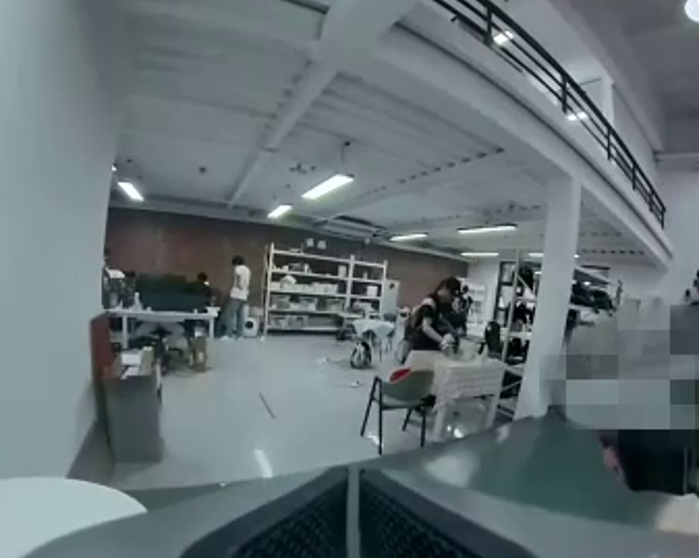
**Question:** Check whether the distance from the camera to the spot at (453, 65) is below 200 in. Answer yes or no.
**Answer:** yes

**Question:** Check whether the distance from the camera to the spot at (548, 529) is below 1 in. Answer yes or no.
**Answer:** no

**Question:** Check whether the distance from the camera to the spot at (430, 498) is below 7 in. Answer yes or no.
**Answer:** yes

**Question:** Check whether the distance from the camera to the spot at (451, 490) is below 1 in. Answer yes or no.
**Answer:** no

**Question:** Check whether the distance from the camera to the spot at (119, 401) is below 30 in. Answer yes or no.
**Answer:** no

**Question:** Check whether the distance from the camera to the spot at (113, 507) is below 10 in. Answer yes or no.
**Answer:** no

